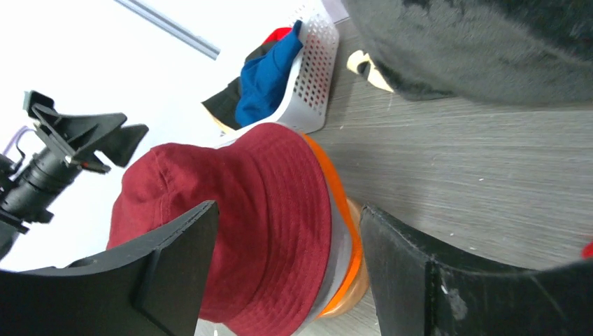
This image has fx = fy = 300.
Camera distance of the grey brim at (337, 259)? about 25.0 cm
Sideways move to line up with the grey brim at (337, 259), please. 4.0 cm right
